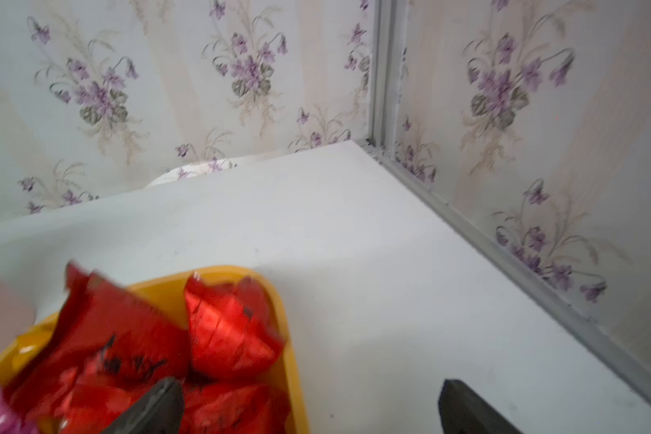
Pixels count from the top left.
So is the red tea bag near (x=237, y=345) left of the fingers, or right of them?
Left

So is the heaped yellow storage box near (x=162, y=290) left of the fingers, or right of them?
Left

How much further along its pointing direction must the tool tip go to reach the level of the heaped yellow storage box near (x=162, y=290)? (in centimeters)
7 cm

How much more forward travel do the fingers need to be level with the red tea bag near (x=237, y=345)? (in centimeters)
3 cm

